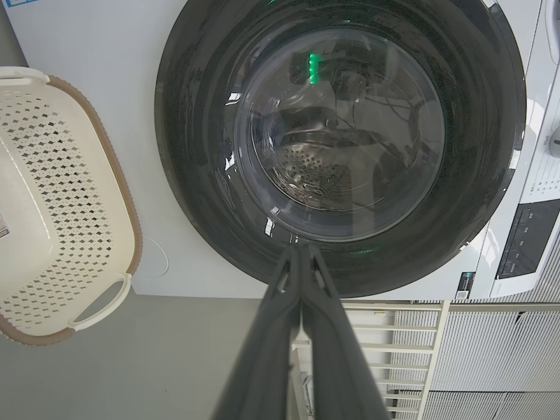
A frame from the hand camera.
- Where along the depth axis is the spot at (532, 86), counting from the camera in millimetres? Leave out the unit.
= 289
- From the camera, how far is the door at (198, 175) in millimetres? Leave out the unit.
= 390
- Find the real distance, not the image one, between the spot at (441, 136) and the door at (198, 175). (in millimetres) Leave out the unit.
= 322
- Checking: how far is the spot at (122, 390) from my camera right now in millimetres? Leave out the unit.
= 577
- Between the spot at (441, 136) and the spot at (65, 156), which is nearer the lens?
= spot at (441, 136)
- Is distance camera to the spot at (357, 97) smaller than 200 mm?
= No
- When you look at this photo, can you tell me which of the two, the spot at (366, 106) or the spot at (511, 61), is positioned farther away from the camera that took it?
= spot at (366, 106)
